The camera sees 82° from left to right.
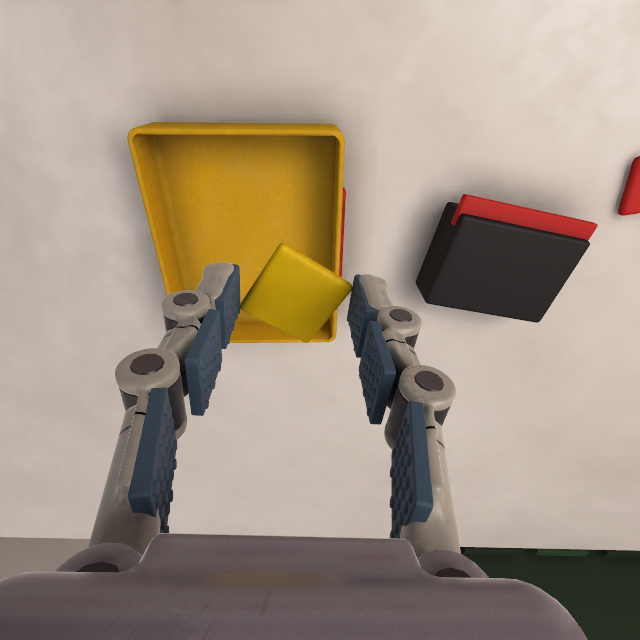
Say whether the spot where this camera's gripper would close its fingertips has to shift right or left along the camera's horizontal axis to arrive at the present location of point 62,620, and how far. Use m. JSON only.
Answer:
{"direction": "left", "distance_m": 0.018}

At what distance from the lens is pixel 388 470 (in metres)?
0.645

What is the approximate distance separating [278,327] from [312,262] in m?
0.034

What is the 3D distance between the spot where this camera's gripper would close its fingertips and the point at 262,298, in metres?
0.019

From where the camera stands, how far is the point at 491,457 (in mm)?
633

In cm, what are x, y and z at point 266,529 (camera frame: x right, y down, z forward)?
(-10.9, 42.7, 74.5)

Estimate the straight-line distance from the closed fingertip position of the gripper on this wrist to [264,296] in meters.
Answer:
0.018

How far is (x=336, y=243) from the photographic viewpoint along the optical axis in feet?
1.168

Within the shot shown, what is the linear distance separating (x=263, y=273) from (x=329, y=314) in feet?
0.108

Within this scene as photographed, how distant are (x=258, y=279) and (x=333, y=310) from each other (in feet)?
0.111

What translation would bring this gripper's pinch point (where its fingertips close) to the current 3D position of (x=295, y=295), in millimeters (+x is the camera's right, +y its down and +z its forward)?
(0, -8, 10)

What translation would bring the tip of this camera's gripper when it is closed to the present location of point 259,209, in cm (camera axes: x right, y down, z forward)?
(-5.3, -11.2, 23.7)

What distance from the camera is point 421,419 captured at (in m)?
0.088

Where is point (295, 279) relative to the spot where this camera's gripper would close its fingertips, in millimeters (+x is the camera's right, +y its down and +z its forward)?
(0, -14, 6)

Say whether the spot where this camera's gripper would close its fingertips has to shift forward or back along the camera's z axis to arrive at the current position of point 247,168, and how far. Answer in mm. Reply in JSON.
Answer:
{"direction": "forward", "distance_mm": 215}

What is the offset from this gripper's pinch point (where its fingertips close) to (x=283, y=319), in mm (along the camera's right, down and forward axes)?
(-6, 2, 16)

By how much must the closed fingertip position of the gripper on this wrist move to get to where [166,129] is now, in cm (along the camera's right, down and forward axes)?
(-11.5, -15.3, 15.8)

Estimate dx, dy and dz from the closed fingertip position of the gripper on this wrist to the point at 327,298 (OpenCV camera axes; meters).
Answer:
(0.013, -0.007, 0.011)

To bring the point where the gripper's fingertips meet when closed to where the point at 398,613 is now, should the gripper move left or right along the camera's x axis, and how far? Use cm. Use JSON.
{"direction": "right", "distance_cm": 1.9}

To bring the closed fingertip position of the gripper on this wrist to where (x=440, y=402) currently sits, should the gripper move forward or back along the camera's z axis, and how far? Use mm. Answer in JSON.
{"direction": "back", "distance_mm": 47}
